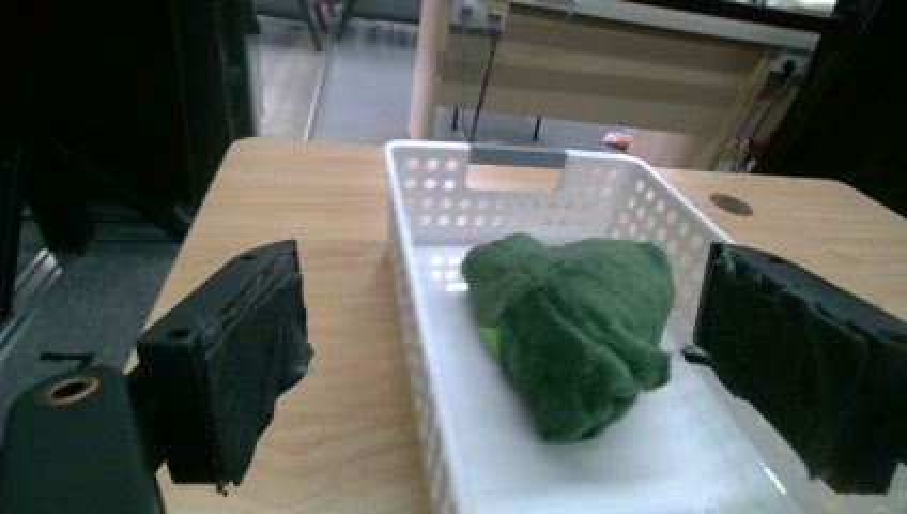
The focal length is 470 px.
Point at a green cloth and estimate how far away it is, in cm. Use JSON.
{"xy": [572, 303], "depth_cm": 23.7}
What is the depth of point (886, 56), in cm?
118.5
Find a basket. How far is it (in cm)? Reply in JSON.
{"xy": [692, 455], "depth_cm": 25.6}
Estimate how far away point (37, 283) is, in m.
1.100
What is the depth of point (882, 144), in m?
1.185
